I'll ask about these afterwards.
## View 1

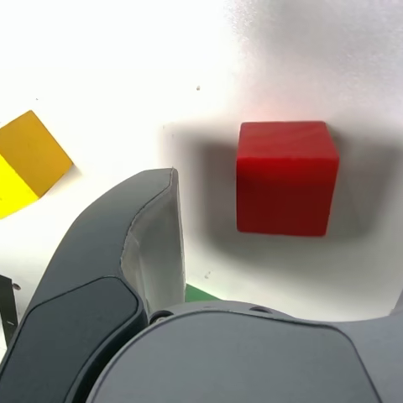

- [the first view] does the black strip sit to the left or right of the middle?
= left
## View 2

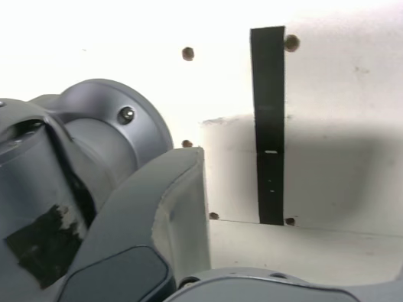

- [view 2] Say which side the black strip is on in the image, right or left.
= right
